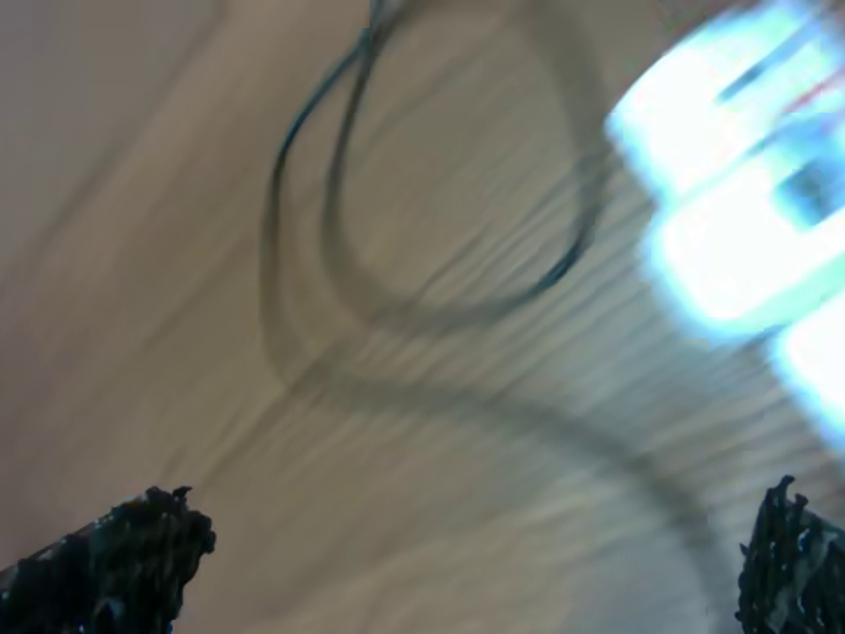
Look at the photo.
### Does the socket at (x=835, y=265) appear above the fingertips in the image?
Yes.

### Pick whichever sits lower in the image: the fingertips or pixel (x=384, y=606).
In the image, pixel (x=384, y=606) appears lower than the fingertips.

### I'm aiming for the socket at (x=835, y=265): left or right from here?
Right, that's it.

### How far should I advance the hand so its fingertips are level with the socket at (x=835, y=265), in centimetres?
About 8.2 cm.

